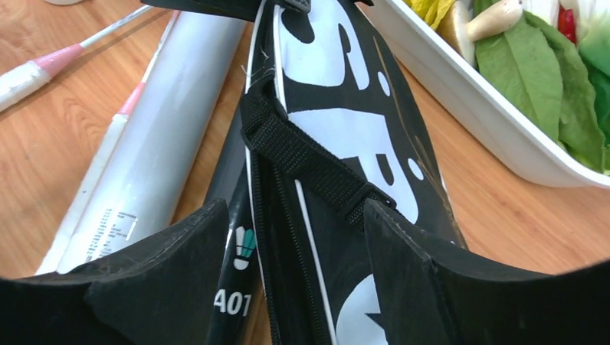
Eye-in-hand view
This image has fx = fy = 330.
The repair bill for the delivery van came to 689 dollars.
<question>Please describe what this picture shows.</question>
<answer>A black gripper is over a black bag with white shapes on it, lying on a wooden surface beside some tubes and a white tray of vegetables.</answer>
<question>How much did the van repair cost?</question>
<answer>The van repair cost 689 dollars.</answer>
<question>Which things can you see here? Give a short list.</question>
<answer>Black patterned bag, tubes, pink-and-white handles, tray of vegetables</answer>
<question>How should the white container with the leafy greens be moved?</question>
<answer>Keep it level so nothing spills</answer>
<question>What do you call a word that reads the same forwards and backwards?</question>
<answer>It is called a palindrome.</answer>
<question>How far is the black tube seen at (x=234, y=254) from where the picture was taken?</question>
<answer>23.6cm.</answer>
